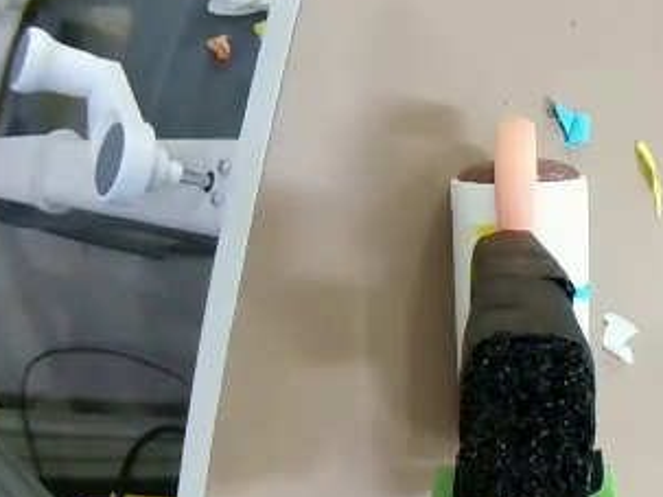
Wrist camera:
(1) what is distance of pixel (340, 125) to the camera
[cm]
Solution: Maybe 23.9 cm.
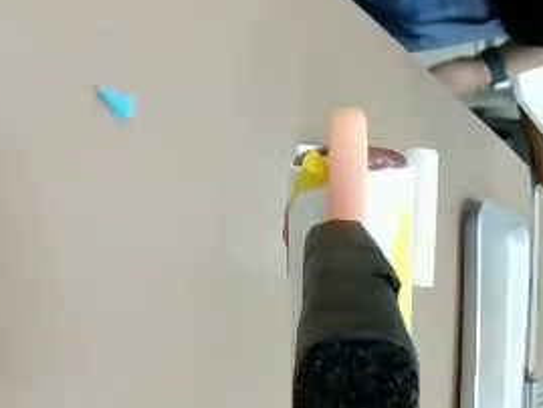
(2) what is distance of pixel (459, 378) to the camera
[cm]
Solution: Maybe 91.8 cm.
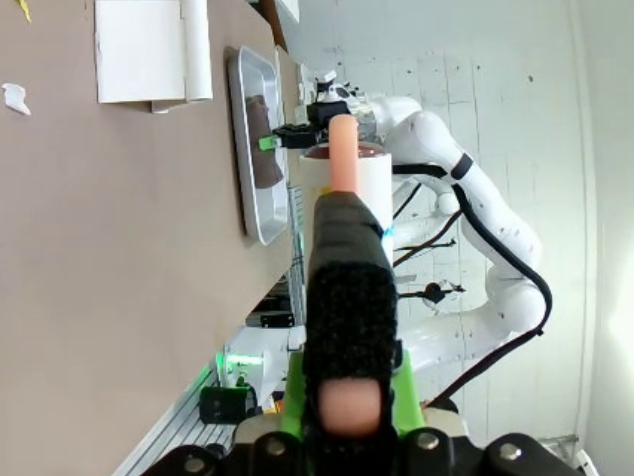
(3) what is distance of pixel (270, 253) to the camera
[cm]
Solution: Maybe 110.0 cm.
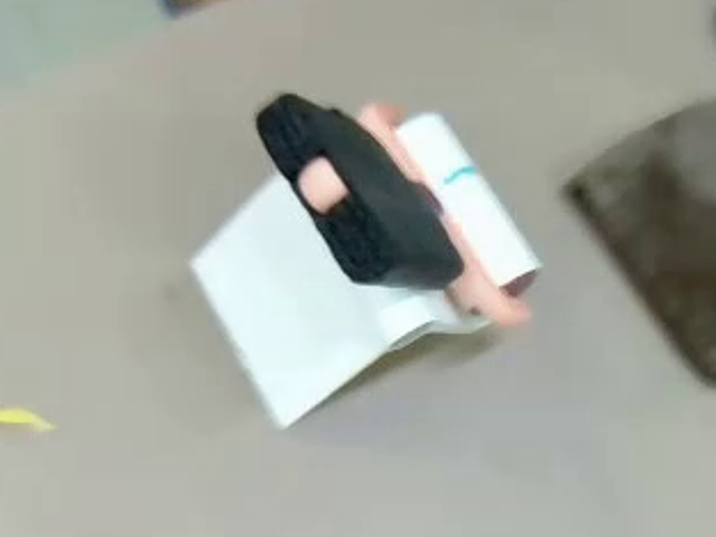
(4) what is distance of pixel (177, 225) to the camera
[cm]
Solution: Maybe 45.3 cm.
